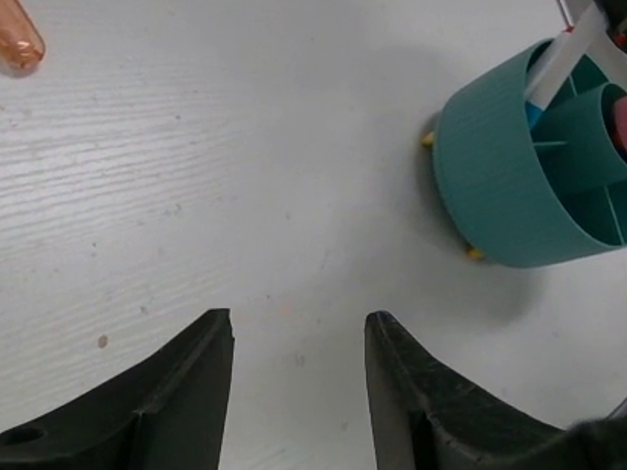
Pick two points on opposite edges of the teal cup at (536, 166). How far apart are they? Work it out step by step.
Actual size ≈ 13.5 cm
Edges: (510, 60), (561, 261)
Size in the image = √((561 - 510)² + (261 - 60)²) = 207 px
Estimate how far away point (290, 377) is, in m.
0.33
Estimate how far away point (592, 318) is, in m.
0.53
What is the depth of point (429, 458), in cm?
6.6
